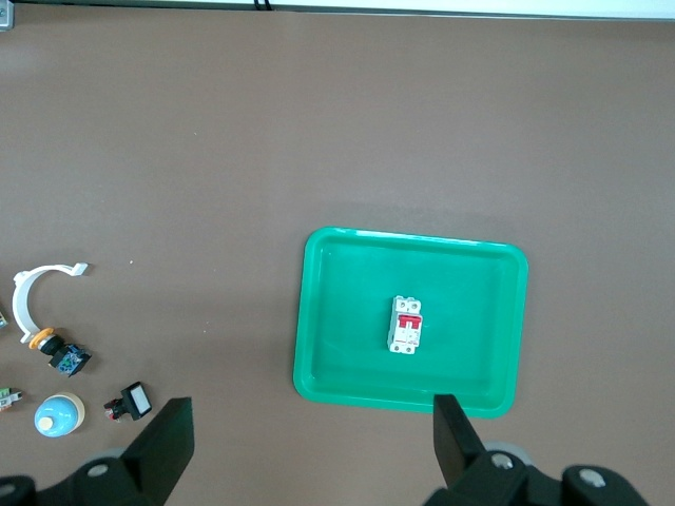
the breaker observed depth	567 millimetres
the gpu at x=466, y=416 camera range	not visible
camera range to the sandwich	not visible
the point at x=528, y=205 distance from lens	625 millimetres
green tray (x, y)	x=327, y=381
viewer distance to the point at x=415, y=461	636 millimetres
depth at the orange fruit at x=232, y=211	not in this picture
